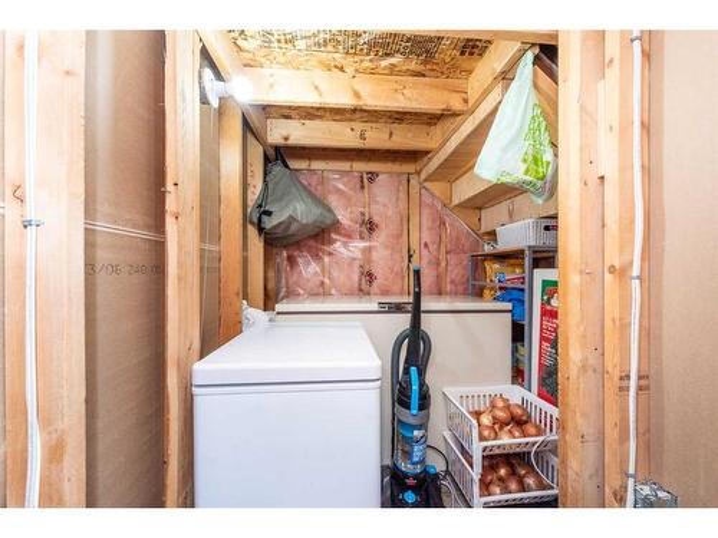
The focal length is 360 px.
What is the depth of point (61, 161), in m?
0.712
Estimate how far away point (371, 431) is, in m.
0.911
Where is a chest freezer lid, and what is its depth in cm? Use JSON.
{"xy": [388, 304], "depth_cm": 178.7}
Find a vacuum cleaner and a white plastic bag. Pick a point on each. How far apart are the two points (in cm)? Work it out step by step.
Vacuum cleaner: pixel (411, 415), depth ~ 142.2 cm
White plastic bag: pixel (520, 141), depth ~ 125.9 cm
Difference in the image plane ~ 107.8 cm
Depth difference = 142.2 - 125.9 = 16.3 cm
Total distance = sqrt(difference in the image plane**2 + depth difference**2) = sqrt(107.8**2 + 16.3**2) = 109.0 cm
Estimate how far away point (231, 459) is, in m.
0.890
